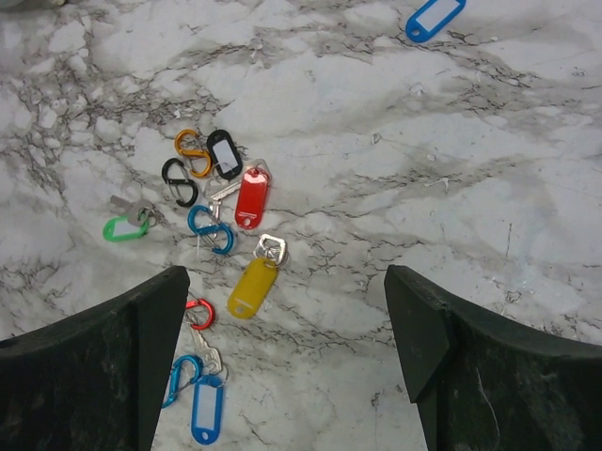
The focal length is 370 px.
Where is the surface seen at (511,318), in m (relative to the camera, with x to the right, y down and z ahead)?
(0.124, 0.054, 0.218)

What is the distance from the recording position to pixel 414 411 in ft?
0.740

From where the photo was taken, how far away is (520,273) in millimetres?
220

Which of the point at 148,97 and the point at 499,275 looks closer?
the point at 499,275

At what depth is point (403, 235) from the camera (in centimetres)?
24.8

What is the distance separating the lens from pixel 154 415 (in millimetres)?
115

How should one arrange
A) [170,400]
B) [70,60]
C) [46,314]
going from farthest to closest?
[70,60]
[46,314]
[170,400]

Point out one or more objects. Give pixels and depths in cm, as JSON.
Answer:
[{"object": "blue tag", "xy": [207, 410], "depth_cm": 26.7}, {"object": "yellow tag", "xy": [252, 287], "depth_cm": 26.7}]

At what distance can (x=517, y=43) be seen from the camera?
0.247m

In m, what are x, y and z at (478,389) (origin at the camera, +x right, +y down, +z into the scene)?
(0.036, 0.033, 0.075)

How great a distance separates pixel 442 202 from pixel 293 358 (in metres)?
0.146

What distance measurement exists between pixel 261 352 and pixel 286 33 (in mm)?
260

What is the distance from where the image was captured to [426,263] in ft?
0.786

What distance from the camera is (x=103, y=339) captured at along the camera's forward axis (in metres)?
0.085

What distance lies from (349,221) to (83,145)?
28.7cm

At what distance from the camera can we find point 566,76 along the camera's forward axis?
0.233 m

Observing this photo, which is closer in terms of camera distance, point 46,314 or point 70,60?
point 46,314

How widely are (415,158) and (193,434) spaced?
0.835 ft
